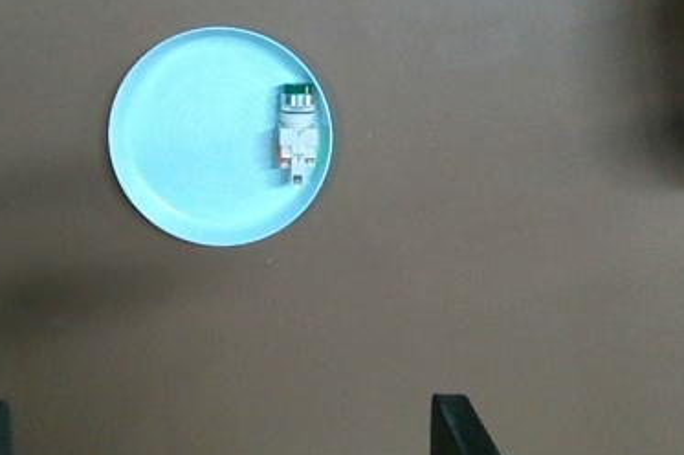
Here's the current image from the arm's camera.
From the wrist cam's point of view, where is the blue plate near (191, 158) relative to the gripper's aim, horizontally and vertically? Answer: 57 millimetres to the left, 12 millimetres up.
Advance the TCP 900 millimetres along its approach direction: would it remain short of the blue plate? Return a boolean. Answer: False
